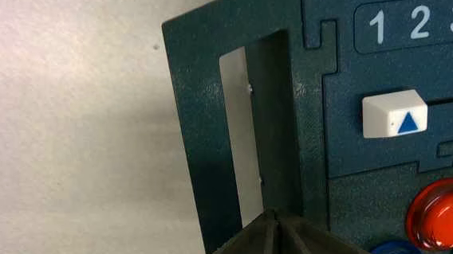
When swapping the white slider and the dark handle, which object travels toward the left of the frame: the white slider or the dark handle?
the white slider

Cutting the print down the middle and keeping only the right piece, would you still have most of the white slider?
yes

